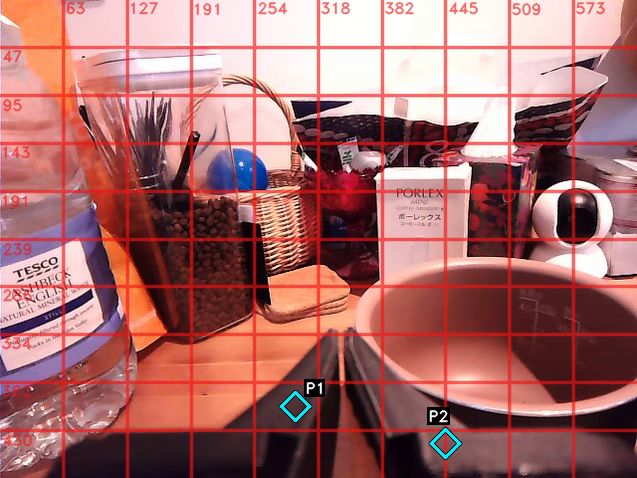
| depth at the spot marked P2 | 55 mm |
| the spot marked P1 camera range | 87 mm |
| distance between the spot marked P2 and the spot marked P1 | 39 mm |
